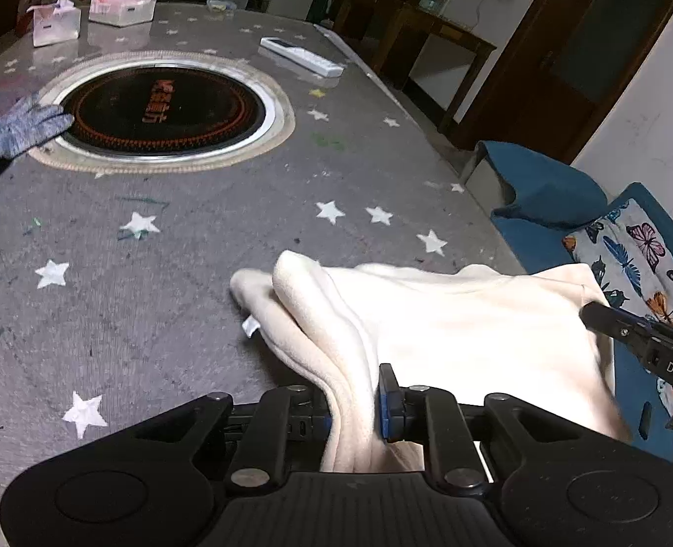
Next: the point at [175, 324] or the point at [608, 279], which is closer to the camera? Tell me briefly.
The point at [175, 324], by the look of it.

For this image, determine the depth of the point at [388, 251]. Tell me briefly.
Roughly 11.0 inches.

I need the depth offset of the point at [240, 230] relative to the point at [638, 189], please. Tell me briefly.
Just about -35.6 inches.

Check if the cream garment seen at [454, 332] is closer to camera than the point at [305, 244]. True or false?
true

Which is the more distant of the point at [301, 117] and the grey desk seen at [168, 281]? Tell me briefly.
The point at [301, 117] is farther.

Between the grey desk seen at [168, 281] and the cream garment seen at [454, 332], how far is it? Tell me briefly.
~6.4 inches

